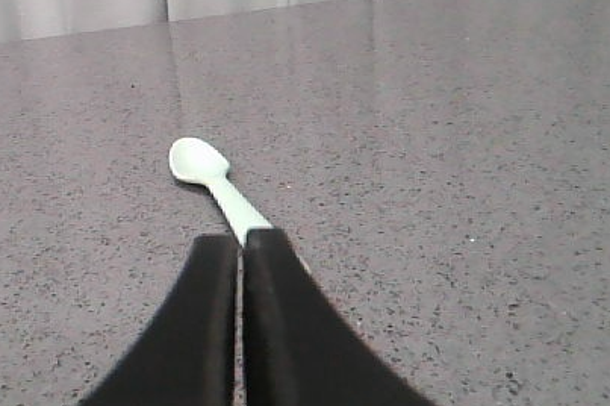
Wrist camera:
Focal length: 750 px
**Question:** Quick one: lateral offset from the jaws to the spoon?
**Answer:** 1.7 cm left

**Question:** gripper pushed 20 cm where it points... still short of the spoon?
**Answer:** Yes

